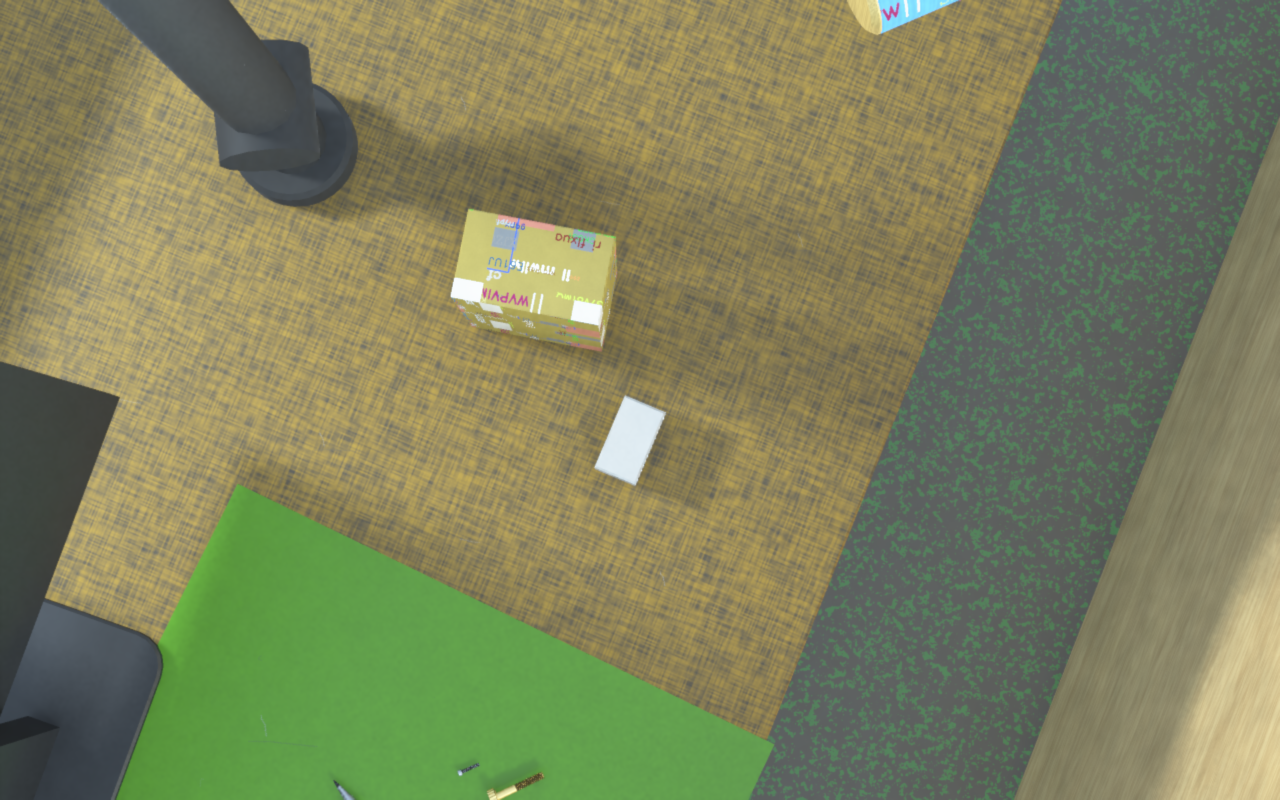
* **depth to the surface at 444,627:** 1.43 metres
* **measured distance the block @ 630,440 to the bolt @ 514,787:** 0.26 metres
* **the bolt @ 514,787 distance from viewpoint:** 1.41 metres
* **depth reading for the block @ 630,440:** 1.40 metres
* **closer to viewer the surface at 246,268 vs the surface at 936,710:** The surface at 246,268
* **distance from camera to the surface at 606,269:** 1.27 metres
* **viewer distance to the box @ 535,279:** 1.27 metres
